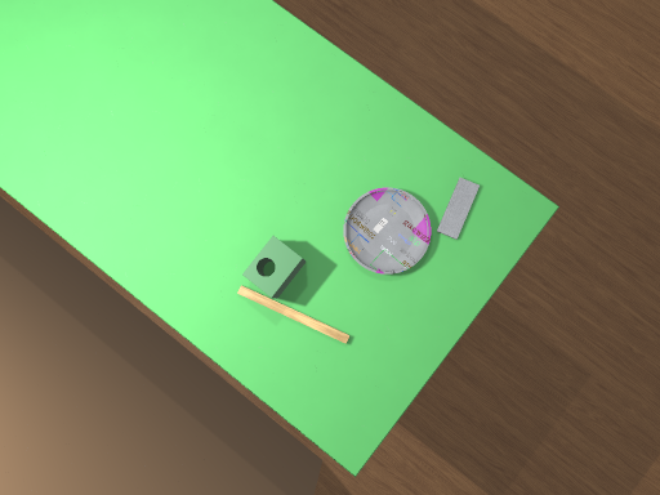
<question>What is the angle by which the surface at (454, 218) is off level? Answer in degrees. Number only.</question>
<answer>0</answer>
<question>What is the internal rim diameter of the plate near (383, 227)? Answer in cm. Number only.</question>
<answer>13.4</answer>
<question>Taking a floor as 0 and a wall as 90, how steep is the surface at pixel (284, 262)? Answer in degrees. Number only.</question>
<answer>0</answer>
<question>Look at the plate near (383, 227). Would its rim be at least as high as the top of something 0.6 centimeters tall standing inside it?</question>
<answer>yes</answer>
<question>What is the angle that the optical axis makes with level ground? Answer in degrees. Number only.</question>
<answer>83</answer>
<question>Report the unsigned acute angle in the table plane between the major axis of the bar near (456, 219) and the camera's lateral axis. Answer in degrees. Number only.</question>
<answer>66</answer>
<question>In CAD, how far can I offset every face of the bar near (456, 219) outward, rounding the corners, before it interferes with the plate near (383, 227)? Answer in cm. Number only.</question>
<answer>1.3</answer>
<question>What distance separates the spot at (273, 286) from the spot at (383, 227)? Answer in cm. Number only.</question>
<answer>20.7</answer>
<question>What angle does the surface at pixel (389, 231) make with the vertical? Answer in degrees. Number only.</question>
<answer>90</answer>
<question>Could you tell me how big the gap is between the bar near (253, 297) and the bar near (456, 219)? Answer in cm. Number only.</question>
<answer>22.1</answer>
